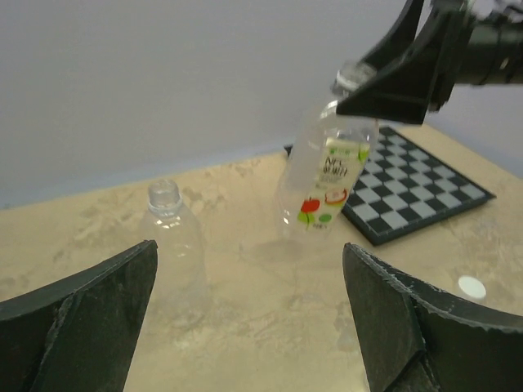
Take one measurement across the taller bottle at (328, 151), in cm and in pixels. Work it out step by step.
True span ~ 8.0 cm
Opposite edges: (298, 136), (361, 169)
Apparent span = sqrt((361 - 298)**2 + (169 - 136)**2) = 71 px
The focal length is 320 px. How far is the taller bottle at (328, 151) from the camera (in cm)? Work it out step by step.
Distance = focal length * true span / apparent span = 320 * 8.0 / 71 = 36.1 cm
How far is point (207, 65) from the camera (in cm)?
58.3
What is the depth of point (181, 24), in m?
0.525
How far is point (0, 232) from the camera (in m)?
0.504
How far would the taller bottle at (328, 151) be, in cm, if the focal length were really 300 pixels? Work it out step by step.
Distance = focal length * true span / apparent span = 300 * 8.0 / 71 = 33.8 cm
